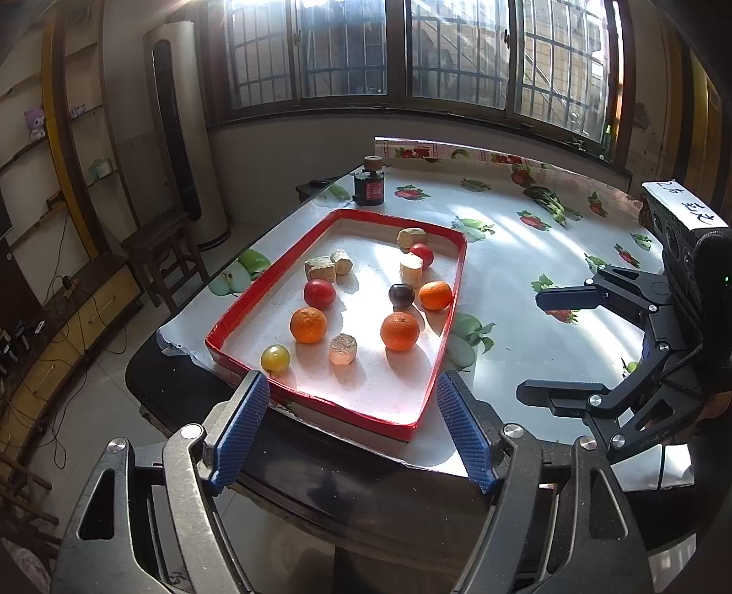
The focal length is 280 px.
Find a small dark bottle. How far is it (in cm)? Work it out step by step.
Location: (369, 180)
Opposite edges: (354, 181), (384, 181)
Size in pixels = 384 − 354 = 30 px
Actual size ≈ 5.5 cm
Distance = focal length × actual size ÷ size in pixels = 280 × 5.5 ÷ 30 = 51.3 cm
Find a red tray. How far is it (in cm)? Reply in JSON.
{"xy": [379, 392], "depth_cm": 23.0}
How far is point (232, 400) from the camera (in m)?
0.092
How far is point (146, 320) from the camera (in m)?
1.317
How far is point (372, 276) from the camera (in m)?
0.348
